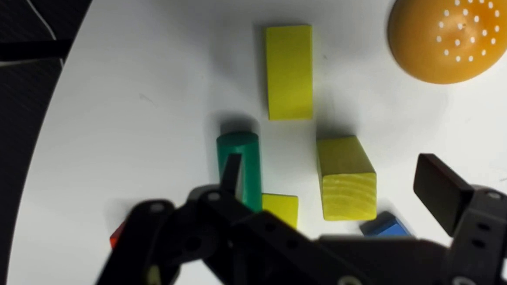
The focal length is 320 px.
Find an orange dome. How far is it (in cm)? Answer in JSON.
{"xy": [452, 26], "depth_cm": 17.9}
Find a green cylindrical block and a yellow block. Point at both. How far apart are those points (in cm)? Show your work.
Green cylindrical block: pixel (235, 142), depth ≈ 19.9 cm
Yellow block: pixel (287, 39), depth ≈ 18.0 cm
Difference in the image plane ≈ 6.7 cm
Depth difference = 19.9 - 18.0 = 1.9 cm
Distance = √(difference in the image plane² + depth difference²) = √(6.7² + 1.9²) = 7.0 cm
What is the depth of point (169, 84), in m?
0.218
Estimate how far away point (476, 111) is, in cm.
21.2
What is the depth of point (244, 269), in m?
0.099
